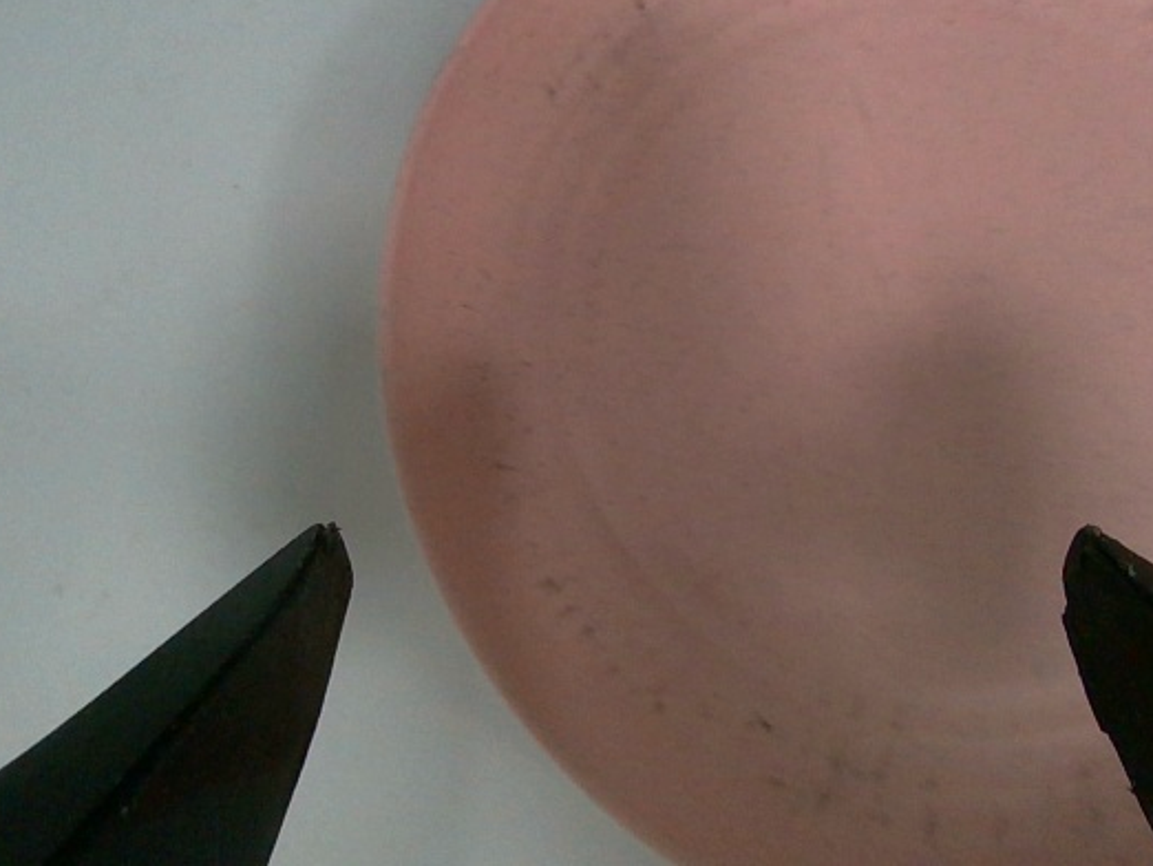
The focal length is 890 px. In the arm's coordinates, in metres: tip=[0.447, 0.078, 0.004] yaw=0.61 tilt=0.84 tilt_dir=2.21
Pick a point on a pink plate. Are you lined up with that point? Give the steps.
Pink plate: at (855, 235)
Going straight down, the gripper lands at: (658, 575)
Error right in the image ≈ 0.043 m
Error up in the image ≈ 0.071 m
Image right, in the arm's axes = (cos(yaw), sin(yaw)) = (cos(0.61), sin(0.61)) = (0.820, 0.573)
Image up, in the arm's axes = (-sin(yaw), cos(yaw)) = (-0.573, 0.820)
Move = error right × image right + error up × image up = 0.043 × (0.820, 0.573) + 0.071 × (-0.573, 0.820) = (-0.005, 0.083) m
Goal = tip + move = (0.447, 0.078) + (-0.005, 0.083) = (0.442, 0.161) m
Distance to move = √((-0.005)² + 0.083²) = 0.083 m
Lined up (within 0.02 m)? 0.083 ≥ 0.02, so no
